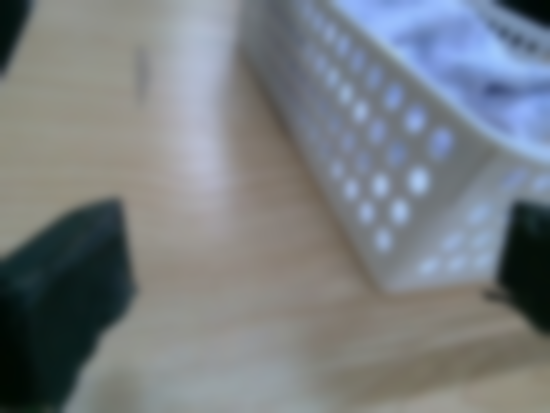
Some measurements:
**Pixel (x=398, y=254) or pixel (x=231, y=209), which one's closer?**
It's pixel (x=398, y=254).

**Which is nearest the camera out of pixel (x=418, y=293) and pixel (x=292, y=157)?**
That's pixel (x=418, y=293).

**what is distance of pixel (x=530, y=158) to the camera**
Estimated at 10 cm.

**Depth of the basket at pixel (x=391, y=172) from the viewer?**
I'd estimate 14 cm.

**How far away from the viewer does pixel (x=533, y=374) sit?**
Maybe 15 cm.

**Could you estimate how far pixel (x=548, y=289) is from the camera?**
8 cm, roughly.

